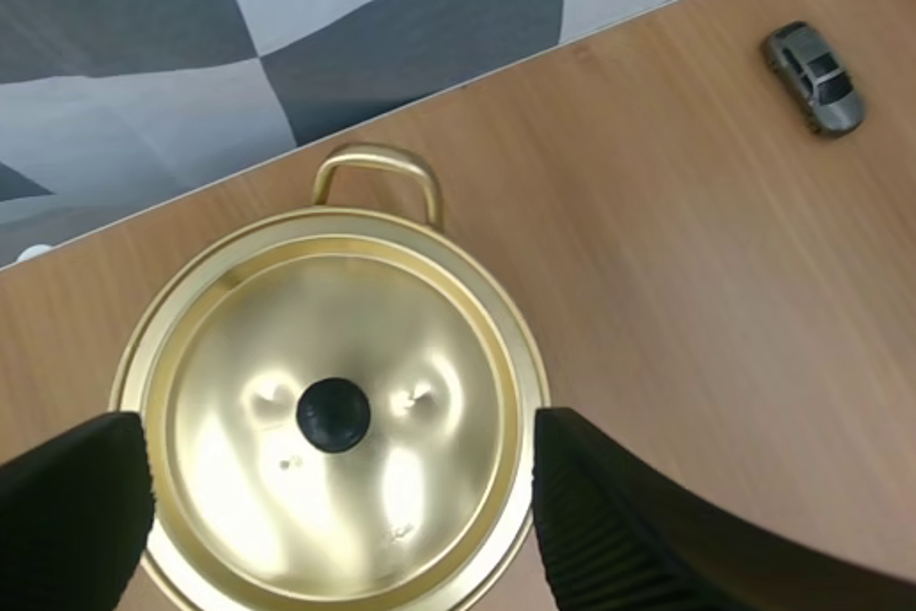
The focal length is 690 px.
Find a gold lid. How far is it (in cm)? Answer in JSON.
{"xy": [333, 378], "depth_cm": 24.7}
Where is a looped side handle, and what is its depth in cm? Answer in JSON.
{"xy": [376, 156], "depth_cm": 27.1}
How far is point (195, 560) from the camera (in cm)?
25.9
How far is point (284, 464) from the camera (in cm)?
26.5
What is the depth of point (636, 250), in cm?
35.7
